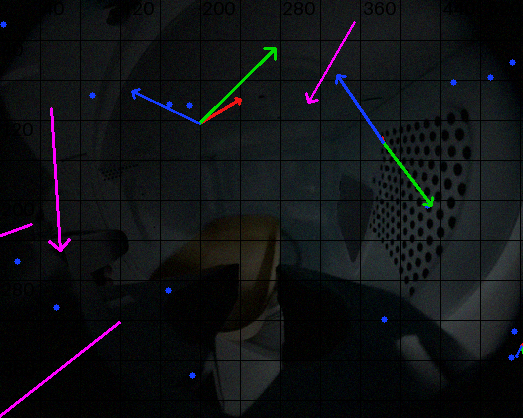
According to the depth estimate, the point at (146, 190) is 175 mm from the camera.
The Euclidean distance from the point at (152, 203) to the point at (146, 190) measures 27 mm.
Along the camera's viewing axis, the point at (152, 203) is 187 mm out.
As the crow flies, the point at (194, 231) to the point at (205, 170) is 148 mm.
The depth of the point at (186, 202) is 249 mm.
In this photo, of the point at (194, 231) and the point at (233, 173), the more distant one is the point at (233, 173).
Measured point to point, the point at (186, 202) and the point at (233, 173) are 141 mm apart.
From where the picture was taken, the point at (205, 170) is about 278 mm away.
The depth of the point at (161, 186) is 199 mm.
